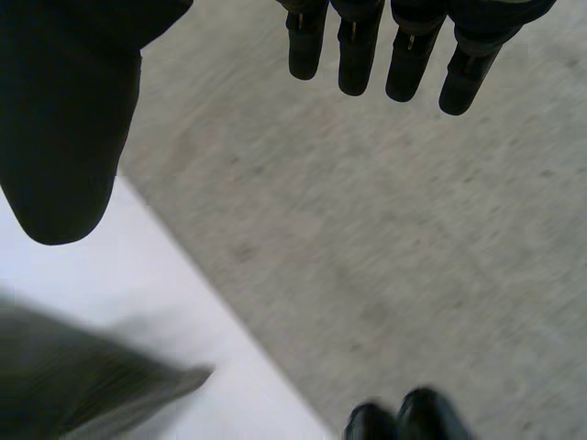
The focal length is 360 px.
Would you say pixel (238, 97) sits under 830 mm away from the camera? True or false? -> true
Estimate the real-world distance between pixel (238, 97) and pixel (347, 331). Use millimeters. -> approx. 371 mm
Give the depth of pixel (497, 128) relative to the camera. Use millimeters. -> approx. 473 mm
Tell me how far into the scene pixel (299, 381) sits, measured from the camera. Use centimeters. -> approx. 50.6 cm
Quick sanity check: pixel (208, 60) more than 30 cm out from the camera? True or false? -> true
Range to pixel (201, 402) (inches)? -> approx. 12.7 in
